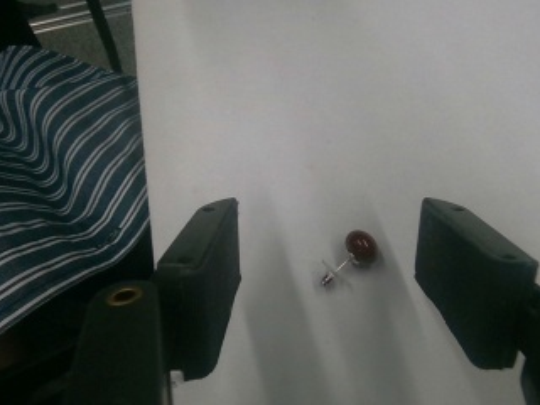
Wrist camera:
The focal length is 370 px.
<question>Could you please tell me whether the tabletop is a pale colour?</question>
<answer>Yes, the tabletop is a pale whitish grey.</answer>
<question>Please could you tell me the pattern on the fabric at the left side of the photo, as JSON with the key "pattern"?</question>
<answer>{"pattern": "striped"}</answer>
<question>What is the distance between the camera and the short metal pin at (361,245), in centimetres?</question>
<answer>About 10.9 centimeters.</answer>
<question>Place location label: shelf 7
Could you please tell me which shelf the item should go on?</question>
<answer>Shelf 7</answer>
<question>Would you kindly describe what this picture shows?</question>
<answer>A small stud with a dark reddish-brown rounded end and a thin metal post lies on a pale table between two dark gripper fingers, with striped fabric at the left.</answer>
